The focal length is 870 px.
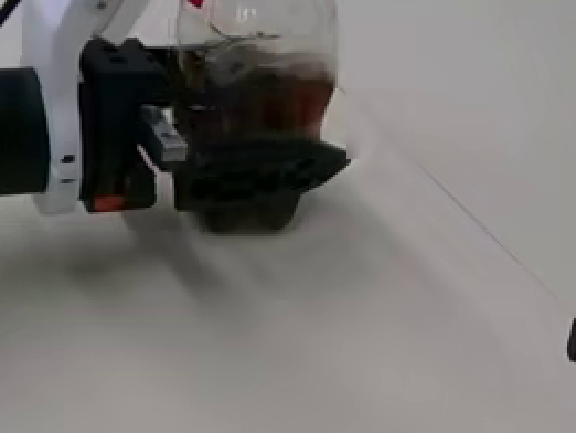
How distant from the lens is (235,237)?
399 millimetres

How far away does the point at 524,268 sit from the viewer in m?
0.402

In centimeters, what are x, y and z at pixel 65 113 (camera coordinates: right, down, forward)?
(-7.8, -3.6, 30.0)

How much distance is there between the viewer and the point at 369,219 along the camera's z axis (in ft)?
1.386

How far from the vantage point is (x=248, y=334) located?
34.7cm

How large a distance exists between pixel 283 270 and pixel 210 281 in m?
0.034

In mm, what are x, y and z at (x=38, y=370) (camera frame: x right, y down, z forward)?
(-94, 58, 317)

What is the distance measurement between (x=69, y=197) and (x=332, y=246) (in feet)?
0.420

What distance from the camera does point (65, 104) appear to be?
0.987 ft

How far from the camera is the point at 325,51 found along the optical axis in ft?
1.212

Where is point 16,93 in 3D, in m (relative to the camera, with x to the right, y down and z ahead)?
(-0.097, -0.044, 0.306)

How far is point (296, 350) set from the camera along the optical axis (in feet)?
1.128

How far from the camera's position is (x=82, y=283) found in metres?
0.359

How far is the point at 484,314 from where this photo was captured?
1.227 feet

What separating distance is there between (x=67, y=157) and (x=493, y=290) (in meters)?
0.193
